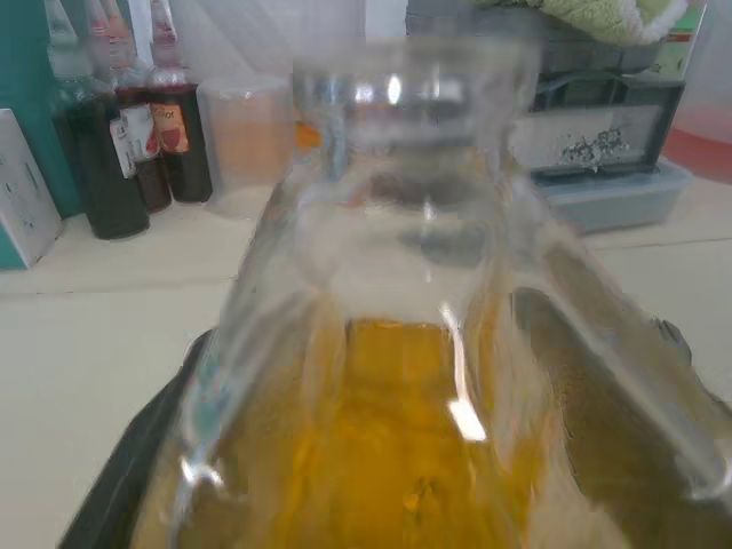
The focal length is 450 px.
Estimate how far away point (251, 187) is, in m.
0.33
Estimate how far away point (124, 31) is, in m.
0.29
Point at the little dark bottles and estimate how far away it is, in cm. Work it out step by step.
Location: (173, 138)
Opposite edges: (151, 104), (195, 98)
Size in pixels = sqrt((195 - 151)^2 + (104 - 98)^2) = 44 px
Real size: about 3.0 cm
Depth = focal length * real size / size in pixels = 450 * 3.0 / 44 = 30.7 cm
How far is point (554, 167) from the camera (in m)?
0.31
